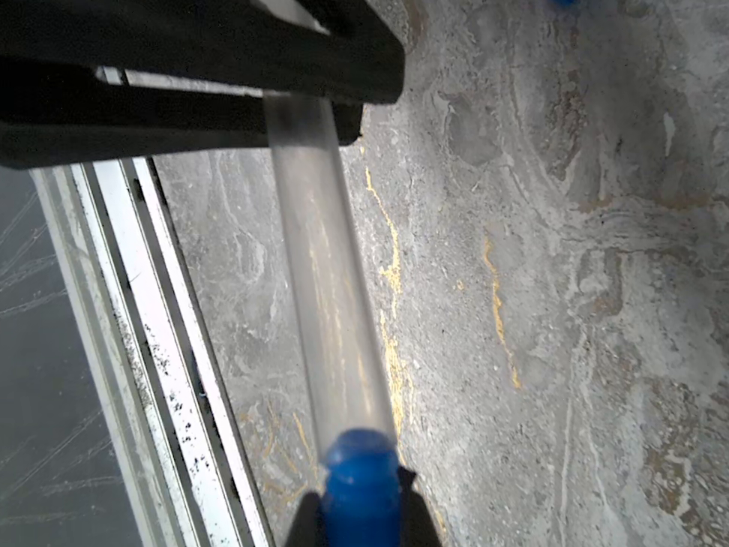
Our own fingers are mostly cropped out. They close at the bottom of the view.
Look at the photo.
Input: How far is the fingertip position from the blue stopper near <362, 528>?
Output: 1.4 cm
